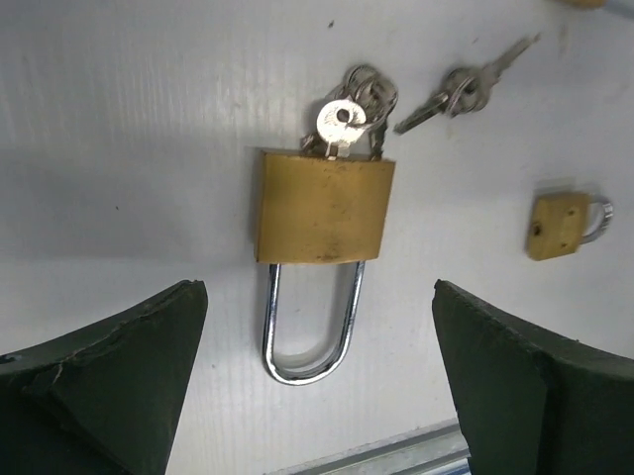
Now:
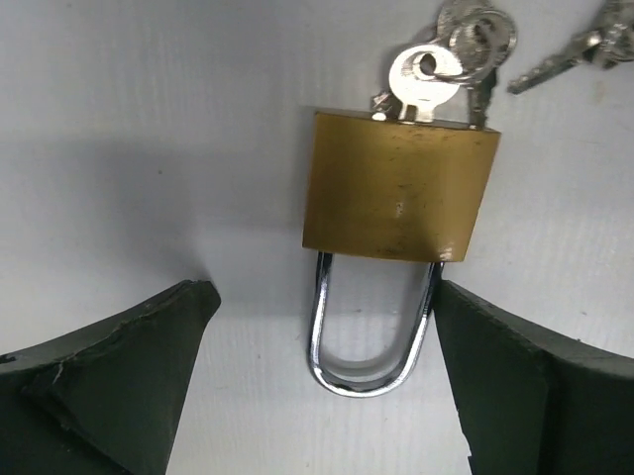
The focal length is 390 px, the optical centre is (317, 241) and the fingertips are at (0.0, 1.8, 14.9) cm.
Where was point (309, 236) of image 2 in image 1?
[261, 251]
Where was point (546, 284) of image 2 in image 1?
[430, 269]
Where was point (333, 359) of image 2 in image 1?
[280, 356]
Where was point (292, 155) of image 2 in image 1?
[241, 187]
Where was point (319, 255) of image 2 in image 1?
[271, 267]
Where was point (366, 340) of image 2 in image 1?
[304, 335]
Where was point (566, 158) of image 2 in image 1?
[434, 177]
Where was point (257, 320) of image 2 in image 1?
[210, 332]
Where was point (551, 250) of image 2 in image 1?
[430, 243]
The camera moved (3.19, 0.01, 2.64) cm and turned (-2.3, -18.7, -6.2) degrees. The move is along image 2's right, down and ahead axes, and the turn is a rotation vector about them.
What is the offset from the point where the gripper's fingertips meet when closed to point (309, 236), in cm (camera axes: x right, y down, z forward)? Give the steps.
In image 1: (261, 251)
Lens distortion: small
Corrected for the turn = (261, 251) rotated by (2.3, 18.7, 6.2) degrees = (389, 236)
Disparity in x = 389 − 309 = 80 px
Pixels from centre = 389 − 317 = 72 px
Depth = (focal length × move right − pixels from centre × move ahead) / disparity = (390 × 3.19 − 72 × 2.64) / 80 = (1244.1 − 190.08) / 80 = 1054.02 / 80 = 13.2 cm
Right of the camera = (x − centre x) × depth / focal length = (309 − 317) × 13.2 / 390 = -0.3 cm
Down from the camera = (y − centre y) × depth / focal length = (236 − 241) × 13.2 / 390 = -0.2 cm
From the fingertips = (right, down, depth) − fingertips = (-0.3, -0.2, 13.2) − (0.0, 1.8, 14.9) = (-0.3, -2.0, -1.7) cm
If I closed now, would that point be between the fingertips? no
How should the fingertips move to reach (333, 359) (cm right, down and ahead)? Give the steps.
In image 1: (280, 356)
Lens distortion: small
Corrected for the turn = (280, 356) rotated by (2.3, 18.7, 6.2) degrees = (397, 343)
Disparity in x = 397 − 333 = 64 px
Pixels from centre = 397 − 317 = 80 px
Depth = (focal length × move right − pixels from centre × move ahead) / disparity = (390 × 3.19 − 80 × 2.64) / 64 = (1244.1 − 211.2) / 64 = 1032.9 / 64 = 16.1 cm
Right of the camera = (x − centre x) × depth / focal length = (333 − 317) × 16.1 / 390 = 0.7 cm
Down from the camera = (y − centre y) × depth / focal length = (359 − 241) × 16.1 / 390 = 4.9 cm
From the fingertips = (right, down, depth) − fingertips = (0.7, 4.9, 16.1) − (0.0, 1.8, 14.9) = (0.7, 3.1, 1.2) cm
If I closed now, would that point be between the fingertips? no
